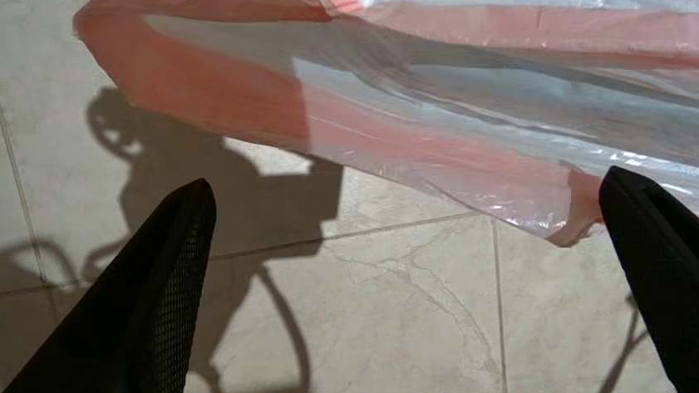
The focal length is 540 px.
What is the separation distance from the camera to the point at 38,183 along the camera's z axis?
1.106ft

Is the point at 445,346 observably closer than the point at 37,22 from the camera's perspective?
No

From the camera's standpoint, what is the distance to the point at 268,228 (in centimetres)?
36.7

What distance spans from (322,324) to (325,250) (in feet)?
0.18

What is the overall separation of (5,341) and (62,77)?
17.5 cm

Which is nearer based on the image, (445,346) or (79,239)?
(79,239)

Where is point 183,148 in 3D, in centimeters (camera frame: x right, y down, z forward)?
(-10.8, -3.1, 35.2)

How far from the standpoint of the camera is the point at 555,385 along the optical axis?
0.42m

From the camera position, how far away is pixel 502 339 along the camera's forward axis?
0.41m

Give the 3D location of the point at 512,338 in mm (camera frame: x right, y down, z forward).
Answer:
(126, 110, 409)

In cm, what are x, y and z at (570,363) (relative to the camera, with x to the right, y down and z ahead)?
(17.7, 13.4, 42.2)

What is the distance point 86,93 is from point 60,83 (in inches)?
0.61

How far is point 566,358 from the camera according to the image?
42.1cm

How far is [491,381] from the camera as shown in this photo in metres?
0.41

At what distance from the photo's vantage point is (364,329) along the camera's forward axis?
38.9 cm

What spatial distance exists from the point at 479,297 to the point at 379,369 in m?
0.09

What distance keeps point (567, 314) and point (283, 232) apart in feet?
0.76

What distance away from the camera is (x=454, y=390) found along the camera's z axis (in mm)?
408

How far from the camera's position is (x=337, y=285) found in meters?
0.38

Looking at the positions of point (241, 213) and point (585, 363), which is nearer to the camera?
point (241, 213)
